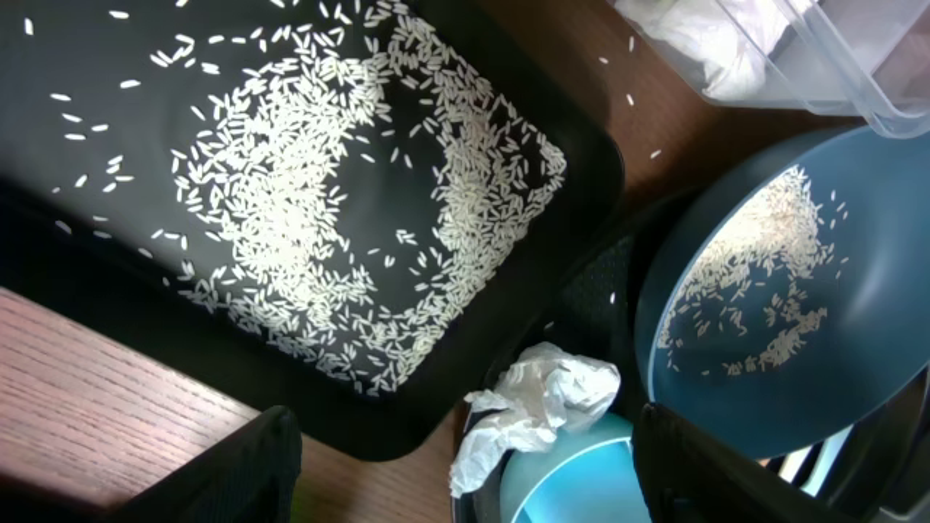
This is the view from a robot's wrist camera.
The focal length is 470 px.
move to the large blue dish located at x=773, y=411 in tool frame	Right 19.5 cm / down 14.4 cm / forward 15.7 cm.
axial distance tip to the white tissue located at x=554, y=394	11.6 cm.
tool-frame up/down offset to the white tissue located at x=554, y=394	Down 9.3 cm.
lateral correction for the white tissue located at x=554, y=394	Right.
